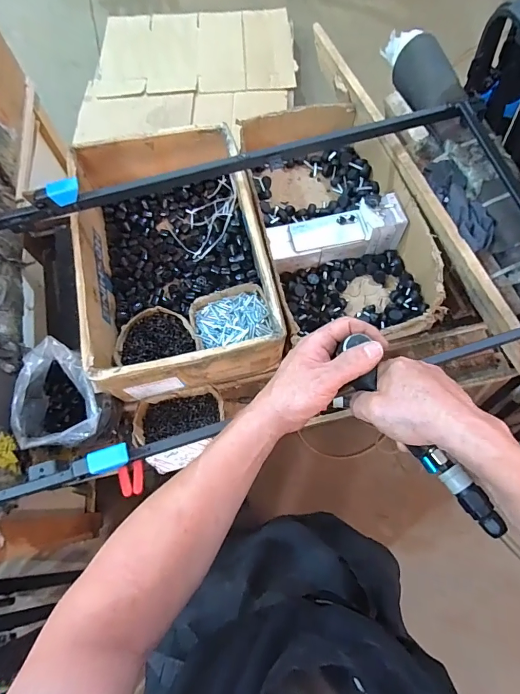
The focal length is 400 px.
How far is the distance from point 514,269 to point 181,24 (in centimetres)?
221.4

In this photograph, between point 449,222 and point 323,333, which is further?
point 449,222

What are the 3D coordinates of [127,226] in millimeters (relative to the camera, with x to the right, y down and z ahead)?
(-310, -285, 942)

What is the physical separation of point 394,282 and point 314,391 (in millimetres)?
592

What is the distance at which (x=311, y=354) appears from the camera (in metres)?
0.415

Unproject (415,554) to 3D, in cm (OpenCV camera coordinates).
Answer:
(51.5, 68.5, 132.1)

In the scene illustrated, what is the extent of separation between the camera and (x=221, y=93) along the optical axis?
75.11 inches

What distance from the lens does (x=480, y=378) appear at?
2.748 ft

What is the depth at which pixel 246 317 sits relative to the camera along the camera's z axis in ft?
2.690

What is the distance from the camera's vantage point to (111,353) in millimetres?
784

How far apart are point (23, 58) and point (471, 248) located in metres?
2.467

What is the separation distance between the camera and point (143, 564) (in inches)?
13.98

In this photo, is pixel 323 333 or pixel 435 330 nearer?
pixel 323 333

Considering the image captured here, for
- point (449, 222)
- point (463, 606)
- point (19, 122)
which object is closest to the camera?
point (449, 222)

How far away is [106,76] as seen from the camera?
6.265 feet

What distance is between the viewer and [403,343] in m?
0.900

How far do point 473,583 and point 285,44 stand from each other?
250.4 centimetres

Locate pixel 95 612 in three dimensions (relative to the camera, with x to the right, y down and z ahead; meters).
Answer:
(-0.130, 0.210, 0.329)

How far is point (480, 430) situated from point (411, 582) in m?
1.256

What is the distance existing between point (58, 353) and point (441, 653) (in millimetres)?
1466

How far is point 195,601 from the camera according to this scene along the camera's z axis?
0.561 metres

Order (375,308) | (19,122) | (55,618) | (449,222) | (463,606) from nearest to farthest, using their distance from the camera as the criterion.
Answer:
(55,618) < (449,222) < (375,308) < (19,122) < (463,606)
